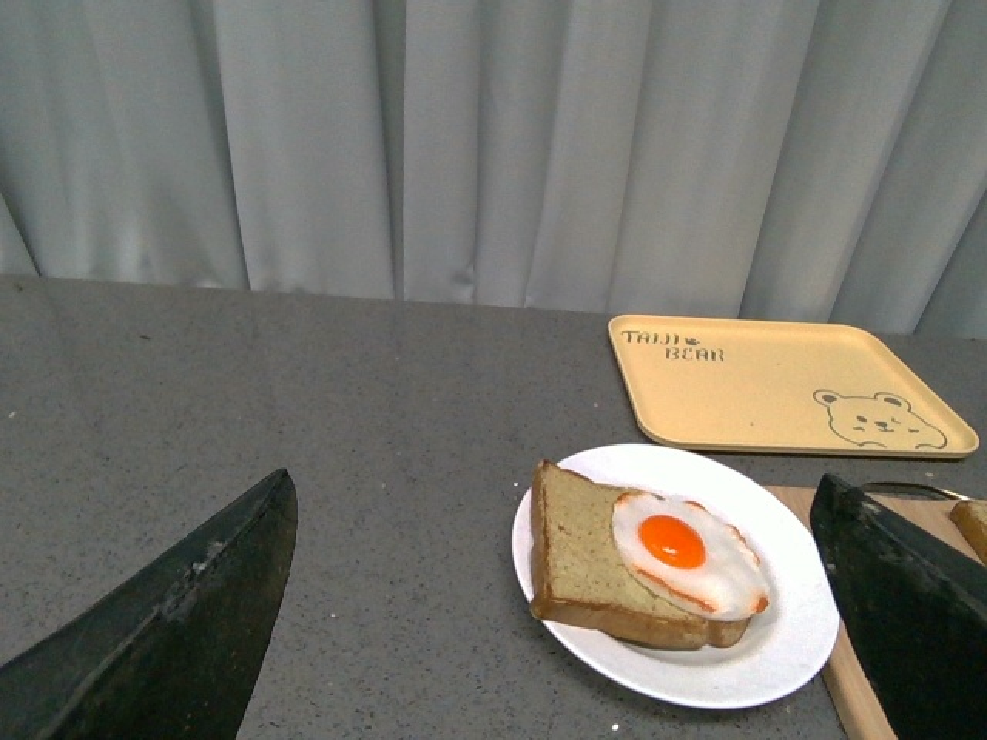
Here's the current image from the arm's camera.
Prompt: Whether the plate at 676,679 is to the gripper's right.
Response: Yes.

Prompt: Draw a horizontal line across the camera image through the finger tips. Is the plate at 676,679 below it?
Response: Yes.

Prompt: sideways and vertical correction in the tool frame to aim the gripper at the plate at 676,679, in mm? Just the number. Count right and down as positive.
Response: 89, 240

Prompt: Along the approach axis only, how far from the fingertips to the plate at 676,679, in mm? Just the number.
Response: 126

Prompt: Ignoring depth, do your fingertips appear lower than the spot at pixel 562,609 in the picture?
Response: No.

